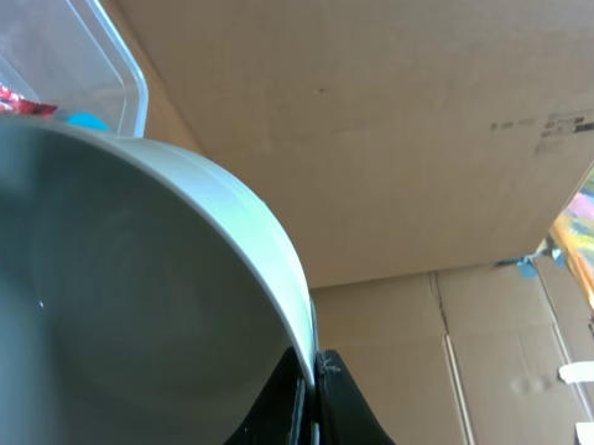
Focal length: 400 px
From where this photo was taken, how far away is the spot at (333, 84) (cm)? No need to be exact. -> The depth is 62 centimetres.
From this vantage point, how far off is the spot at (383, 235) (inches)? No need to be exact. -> Roughly 40 inches from the viewpoint.
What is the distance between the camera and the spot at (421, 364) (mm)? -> I'd say 1129 millimetres.
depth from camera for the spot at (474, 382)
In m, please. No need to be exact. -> I'd estimate 1.07 metres.
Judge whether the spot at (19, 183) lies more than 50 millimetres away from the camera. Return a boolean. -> True
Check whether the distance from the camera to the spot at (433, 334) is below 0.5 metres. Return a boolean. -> False
